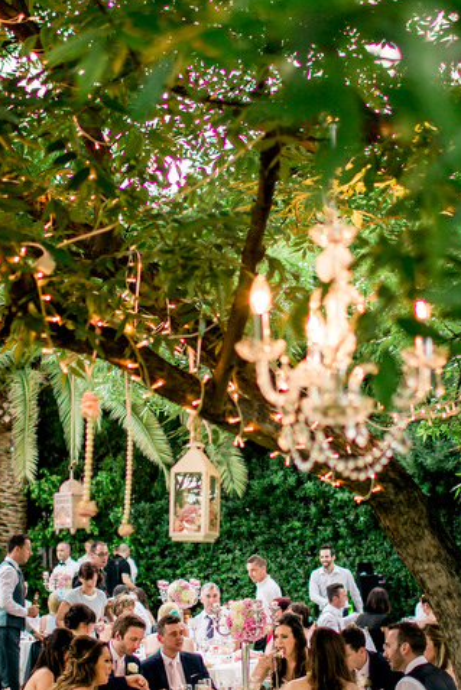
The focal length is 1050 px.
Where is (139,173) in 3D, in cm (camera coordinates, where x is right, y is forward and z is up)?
(-35, 402, 66)

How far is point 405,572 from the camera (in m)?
14.5

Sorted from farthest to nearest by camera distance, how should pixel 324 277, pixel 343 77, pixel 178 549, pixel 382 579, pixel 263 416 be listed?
pixel 178 549, pixel 382 579, pixel 263 416, pixel 324 277, pixel 343 77

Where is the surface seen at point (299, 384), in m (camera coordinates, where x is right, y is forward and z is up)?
(0.24, 3.67, -0.14)

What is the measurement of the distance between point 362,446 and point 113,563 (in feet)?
29.4

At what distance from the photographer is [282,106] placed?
1.17m

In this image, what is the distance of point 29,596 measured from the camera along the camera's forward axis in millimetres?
16622

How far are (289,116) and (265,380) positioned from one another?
102 inches

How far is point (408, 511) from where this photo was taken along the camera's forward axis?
4844mm

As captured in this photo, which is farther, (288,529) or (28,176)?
(288,529)

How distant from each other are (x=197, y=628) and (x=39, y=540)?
308 inches

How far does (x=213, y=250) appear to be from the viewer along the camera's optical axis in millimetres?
3875

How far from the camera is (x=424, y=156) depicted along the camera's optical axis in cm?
334

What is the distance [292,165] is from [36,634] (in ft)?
27.1

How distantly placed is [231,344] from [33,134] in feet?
3.30

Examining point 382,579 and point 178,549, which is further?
point 178,549

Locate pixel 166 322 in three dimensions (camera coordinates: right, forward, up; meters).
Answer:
(-0.25, 4.19, 0.09)

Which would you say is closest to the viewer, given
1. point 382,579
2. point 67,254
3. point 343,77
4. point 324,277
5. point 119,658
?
point 343,77

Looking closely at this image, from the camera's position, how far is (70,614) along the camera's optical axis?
23.1 ft

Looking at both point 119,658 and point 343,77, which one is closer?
point 343,77

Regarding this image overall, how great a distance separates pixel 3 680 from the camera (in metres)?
10.9

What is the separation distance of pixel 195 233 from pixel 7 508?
43.6 ft

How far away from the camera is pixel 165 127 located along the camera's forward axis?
414cm
